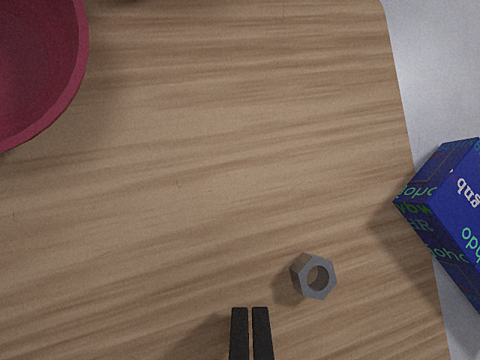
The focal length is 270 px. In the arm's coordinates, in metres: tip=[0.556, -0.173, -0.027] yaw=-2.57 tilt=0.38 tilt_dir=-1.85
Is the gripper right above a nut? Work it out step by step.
Nut: pixel (321, 280)
Spot straight below the gripper: (245, 312)
Offset right in the image ≈ 0.039 m
Offset up in the image ≈ 0.011 m
Image right, in the arm's axes = (cos(yaw), sin(yaw)) = (cos(-2.57), sin(-2.57)) = (-0.841, -0.541)
Image up, in the arm's axes = (-sin(yaw), cos(yaw)) = (0.541, -0.841)
Move = offset right · image right + offset up · image up = 0.039 · (-0.841, -0.541) + 0.011 · (0.541, -0.841) = (-0.027, -0.030) m
Target = tip + move = (0.556, -0.173) + (-0.027, -0.030) = (0.529, -0.203) m
Distance to move = √((-0.027)² + (-0.030)²) = 0.040 m
Lined up (within 0.02 m)? 0.040 ≥ 0.02, so no
